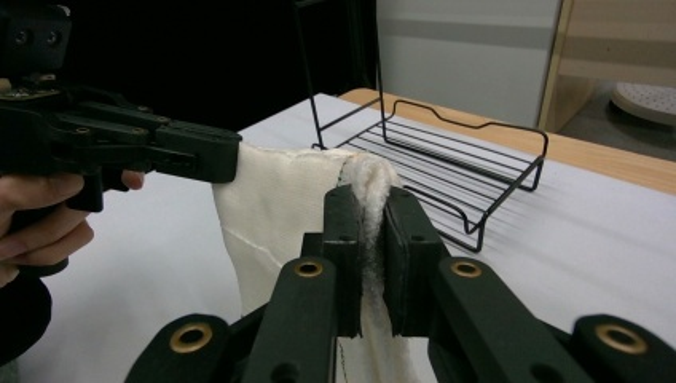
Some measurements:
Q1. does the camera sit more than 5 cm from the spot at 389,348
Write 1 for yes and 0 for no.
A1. 1

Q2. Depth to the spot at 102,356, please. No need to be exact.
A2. 27 cm

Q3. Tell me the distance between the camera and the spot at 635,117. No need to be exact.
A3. 153 cm

